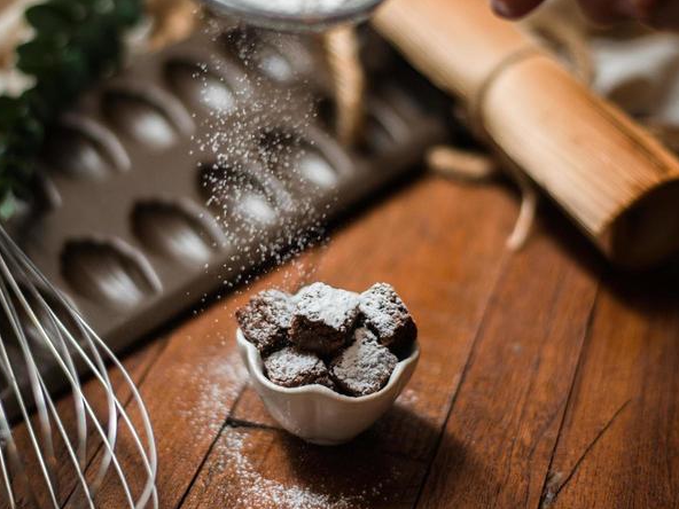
Side to side, the width of the brownie piece at [363, 365] is about 0.8 in.
